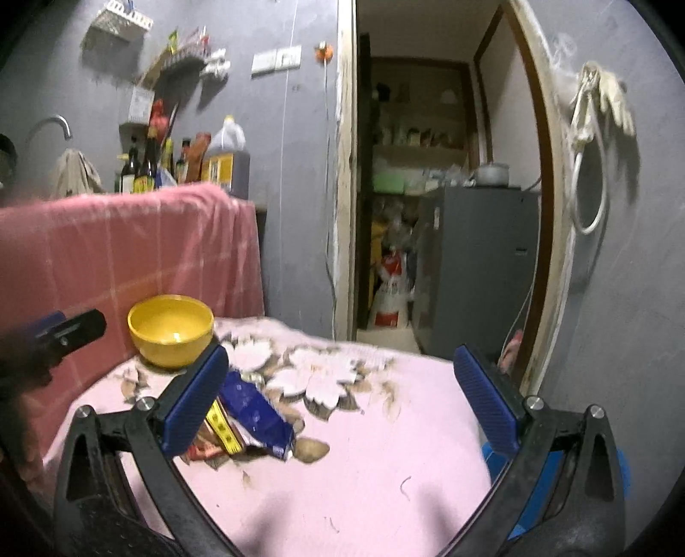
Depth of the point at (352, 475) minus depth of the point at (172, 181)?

-46.7 cm.

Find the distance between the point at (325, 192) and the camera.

71.4 cm.

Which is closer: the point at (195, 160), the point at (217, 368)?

The point at (217, 368).

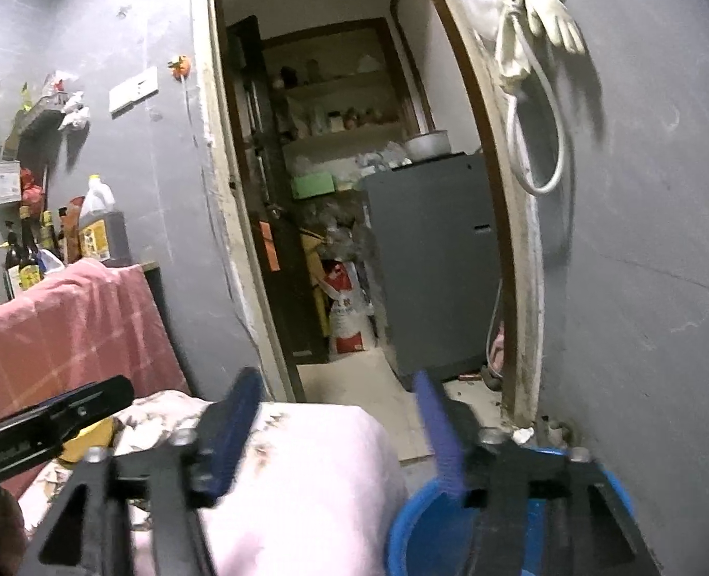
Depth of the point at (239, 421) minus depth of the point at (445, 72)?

-111.2 cm.

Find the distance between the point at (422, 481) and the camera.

78.5 cm.

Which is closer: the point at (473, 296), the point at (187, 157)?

The point at (187, 157).

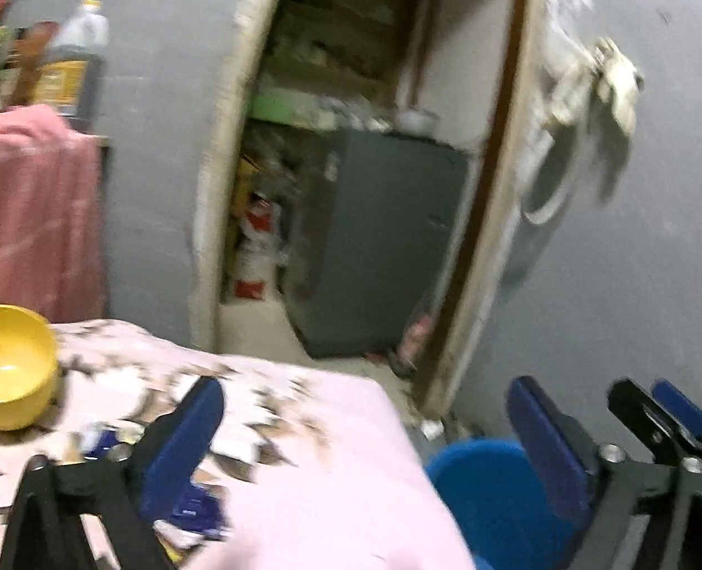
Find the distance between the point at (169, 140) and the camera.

54.9 cm.

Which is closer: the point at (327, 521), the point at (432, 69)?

The point at (327, 521).

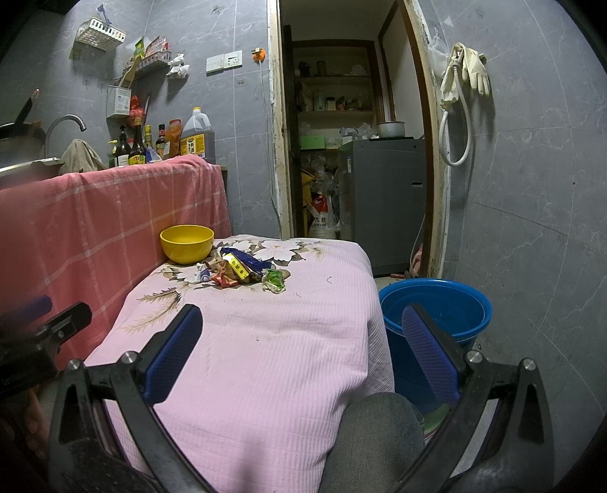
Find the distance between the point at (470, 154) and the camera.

76.5 cm.

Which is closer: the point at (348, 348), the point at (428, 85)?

The point at (348, 348).

